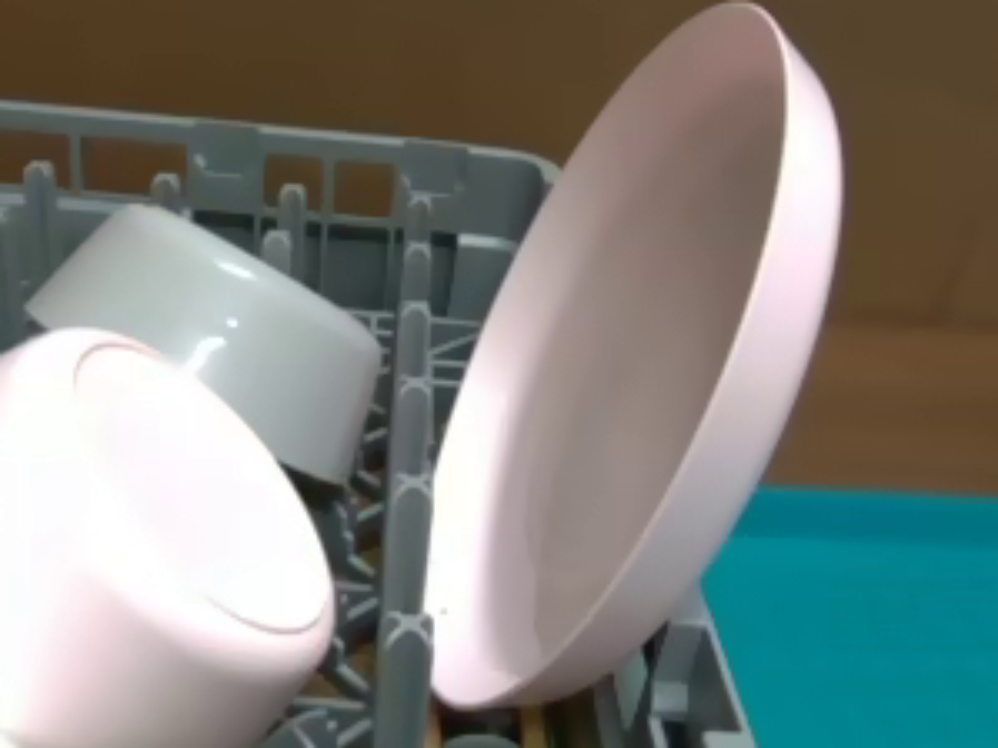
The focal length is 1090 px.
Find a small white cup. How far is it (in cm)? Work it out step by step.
Position in the image: (158, 285)
Opposite edges: (78, 250), (365, 414)
Apparent span = √((365 − 78)² + (414 − 250)²) = 331 px
Actual span ≈ 9.9 cm
Depth = focal length × actual span ÷ apparent span = 1090 × 9.9 ÷ 331 = 32.6 cm
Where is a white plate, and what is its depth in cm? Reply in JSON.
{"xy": [655, 315], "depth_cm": 30.3}
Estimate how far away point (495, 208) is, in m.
0.50
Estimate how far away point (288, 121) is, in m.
0.58
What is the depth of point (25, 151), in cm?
51.2
